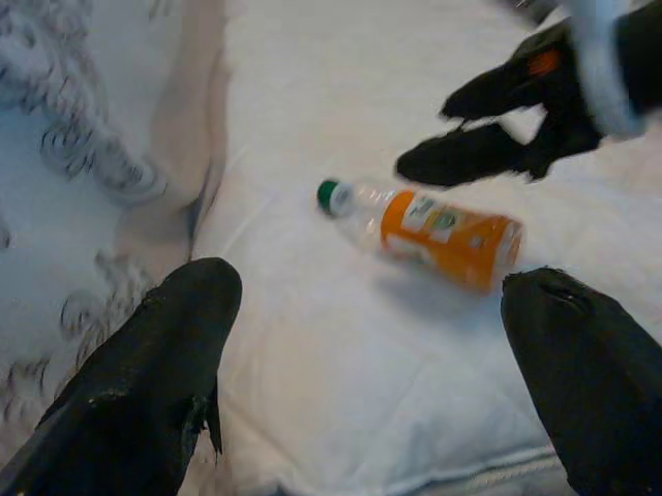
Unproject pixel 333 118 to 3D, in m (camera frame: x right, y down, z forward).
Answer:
(-0.001, -0.164, 0.523)

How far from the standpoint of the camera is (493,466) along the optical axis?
1.023 ft

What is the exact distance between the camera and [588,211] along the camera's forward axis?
1.275 ft

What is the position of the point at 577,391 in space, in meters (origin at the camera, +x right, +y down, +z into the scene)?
(0.041, 0.023, 0.072)

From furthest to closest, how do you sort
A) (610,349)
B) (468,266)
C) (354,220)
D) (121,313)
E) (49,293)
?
1. (354,220)
2. (468,266)
3. (121,313)
4. (49,293)
5. (610,349)

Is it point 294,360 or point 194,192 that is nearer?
point 294,360

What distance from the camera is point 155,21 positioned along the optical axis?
0.522 metres

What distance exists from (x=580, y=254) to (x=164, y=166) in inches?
14.90

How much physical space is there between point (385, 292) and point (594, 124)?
0.645ft

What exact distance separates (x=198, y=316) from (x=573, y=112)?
18.9 cm

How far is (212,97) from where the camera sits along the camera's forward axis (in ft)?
1.906

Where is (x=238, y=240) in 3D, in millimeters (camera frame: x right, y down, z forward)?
(-89, -11, 401)

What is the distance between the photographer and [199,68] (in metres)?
0.612

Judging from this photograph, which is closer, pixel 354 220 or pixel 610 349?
pixel 610 349

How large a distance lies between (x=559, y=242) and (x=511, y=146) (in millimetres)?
194

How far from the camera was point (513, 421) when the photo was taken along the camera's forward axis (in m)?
0.308

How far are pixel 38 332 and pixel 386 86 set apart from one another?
0.497 m

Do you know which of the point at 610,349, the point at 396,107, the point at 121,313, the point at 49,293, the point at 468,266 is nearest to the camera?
the point at 610,349

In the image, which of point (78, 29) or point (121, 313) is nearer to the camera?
point (121, 313)

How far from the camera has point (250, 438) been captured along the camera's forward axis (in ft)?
0.947

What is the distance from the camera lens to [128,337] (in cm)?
6.7

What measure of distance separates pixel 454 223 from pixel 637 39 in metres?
0.164

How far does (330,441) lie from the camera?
286 mm
